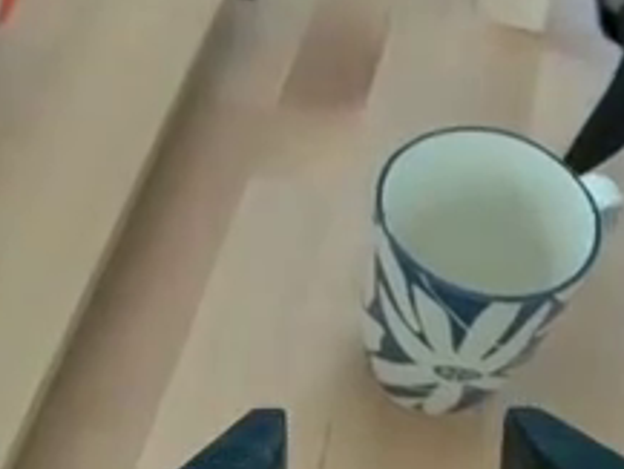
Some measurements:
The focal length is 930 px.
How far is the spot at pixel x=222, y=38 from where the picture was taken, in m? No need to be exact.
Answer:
0.56 m.
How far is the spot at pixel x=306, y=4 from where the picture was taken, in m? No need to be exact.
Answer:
0.59 m.
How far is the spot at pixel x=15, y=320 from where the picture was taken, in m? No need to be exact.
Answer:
0.37 m.
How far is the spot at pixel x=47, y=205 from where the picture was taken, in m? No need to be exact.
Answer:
0.41 m.
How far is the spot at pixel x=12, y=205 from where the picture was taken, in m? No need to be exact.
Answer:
0.41 m.
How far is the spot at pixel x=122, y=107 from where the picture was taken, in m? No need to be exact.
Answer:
0.45 m.
